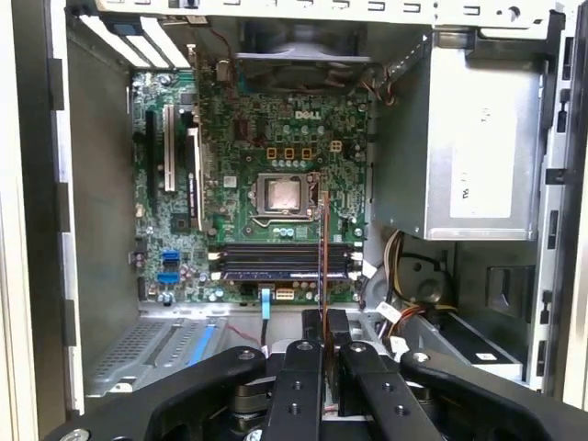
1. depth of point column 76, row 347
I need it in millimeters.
243
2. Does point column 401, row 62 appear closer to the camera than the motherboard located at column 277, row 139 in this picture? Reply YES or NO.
YES
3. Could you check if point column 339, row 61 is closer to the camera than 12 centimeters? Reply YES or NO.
NO
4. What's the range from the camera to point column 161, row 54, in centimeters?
33.0
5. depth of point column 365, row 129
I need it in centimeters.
38.5
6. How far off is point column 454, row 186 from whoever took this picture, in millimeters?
250
